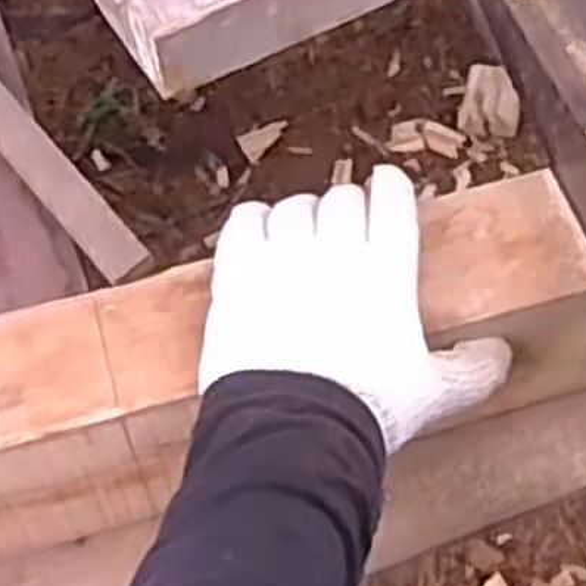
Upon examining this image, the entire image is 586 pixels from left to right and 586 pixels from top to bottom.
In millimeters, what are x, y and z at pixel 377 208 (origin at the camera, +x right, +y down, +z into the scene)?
(43, -43, 577)

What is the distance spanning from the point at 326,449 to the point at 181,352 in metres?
0.112

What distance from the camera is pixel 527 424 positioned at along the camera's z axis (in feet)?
2.241

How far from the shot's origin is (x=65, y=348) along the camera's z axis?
57.2 cm

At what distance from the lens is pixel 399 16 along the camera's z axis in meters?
1.881

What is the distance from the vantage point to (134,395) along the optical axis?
56.0cm

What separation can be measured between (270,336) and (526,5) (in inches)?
17.12

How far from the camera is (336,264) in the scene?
0.553 metres

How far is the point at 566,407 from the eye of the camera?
2.241ft

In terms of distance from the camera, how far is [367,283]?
0.549 metres

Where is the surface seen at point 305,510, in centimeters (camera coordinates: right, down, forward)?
(0.5, 8.4, 45.7)

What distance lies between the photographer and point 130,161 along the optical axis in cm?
182.1

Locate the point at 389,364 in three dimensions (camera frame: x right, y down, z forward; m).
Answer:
(0.045, 0.033, 0.536)

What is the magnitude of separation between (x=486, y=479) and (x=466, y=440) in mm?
27

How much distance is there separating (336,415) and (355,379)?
2.7 centimetres

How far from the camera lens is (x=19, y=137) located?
0.779 m

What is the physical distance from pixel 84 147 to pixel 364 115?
17.52 inches

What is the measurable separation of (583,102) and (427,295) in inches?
11.55
